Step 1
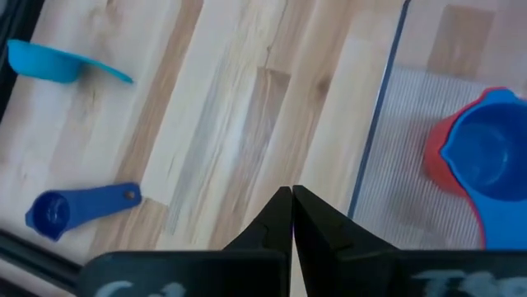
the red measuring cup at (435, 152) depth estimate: 0.222m
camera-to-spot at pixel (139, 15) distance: 0.336m
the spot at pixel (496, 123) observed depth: 0.230m
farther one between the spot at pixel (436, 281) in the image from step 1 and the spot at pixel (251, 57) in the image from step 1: the spot at pixel (251, 57) in the image from step 1
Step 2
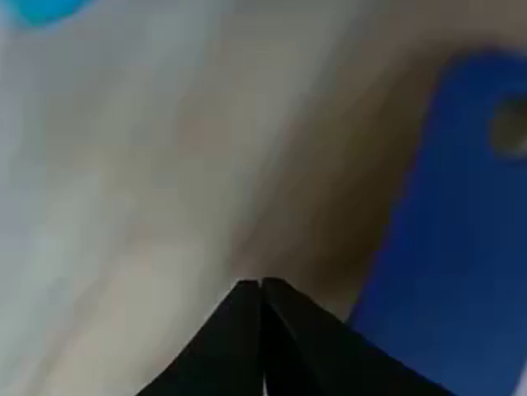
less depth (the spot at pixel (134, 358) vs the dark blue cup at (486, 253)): the dark blue cup at (486, 253)
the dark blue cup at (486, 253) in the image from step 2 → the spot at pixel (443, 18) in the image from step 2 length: 0.043m
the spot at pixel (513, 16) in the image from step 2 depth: 0.092m
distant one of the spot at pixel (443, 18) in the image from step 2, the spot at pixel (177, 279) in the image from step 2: the spot at pixel (177, 279) in the image from step 2
